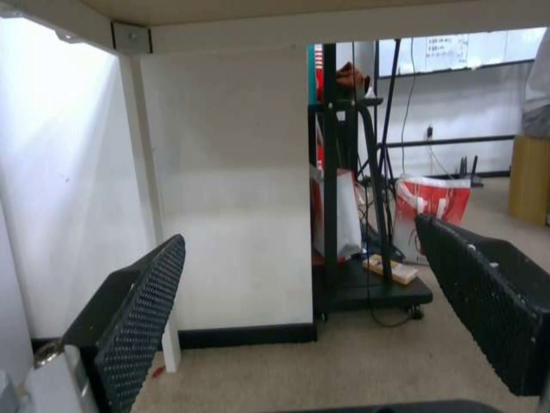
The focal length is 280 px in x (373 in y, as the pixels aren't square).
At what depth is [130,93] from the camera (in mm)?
647

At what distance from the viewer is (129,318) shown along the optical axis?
78 millimetres

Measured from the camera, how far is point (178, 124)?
0.769 metres

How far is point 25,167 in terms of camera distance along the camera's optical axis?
0.802 meters

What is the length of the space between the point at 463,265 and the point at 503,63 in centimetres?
315.1

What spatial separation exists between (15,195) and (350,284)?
1089mm

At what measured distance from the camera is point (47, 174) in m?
0.807

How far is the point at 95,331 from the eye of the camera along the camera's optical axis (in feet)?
0.231

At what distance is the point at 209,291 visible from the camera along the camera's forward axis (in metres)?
0.870

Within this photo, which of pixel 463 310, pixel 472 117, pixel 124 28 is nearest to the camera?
pixel 463 310

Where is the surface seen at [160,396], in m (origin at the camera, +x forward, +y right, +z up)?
(0.736, -0.308, -0.368)

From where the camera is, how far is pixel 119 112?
773 mm

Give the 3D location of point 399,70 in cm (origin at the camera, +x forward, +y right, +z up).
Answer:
(241.0, 106.8, 91.6)

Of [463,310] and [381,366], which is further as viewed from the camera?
[381,366]

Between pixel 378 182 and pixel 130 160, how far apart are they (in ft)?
2.544

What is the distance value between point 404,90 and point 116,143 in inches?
103.83

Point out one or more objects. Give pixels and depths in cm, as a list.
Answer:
- black stand (344,230): 104.9 cm

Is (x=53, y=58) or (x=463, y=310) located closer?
(x=463, y=310)
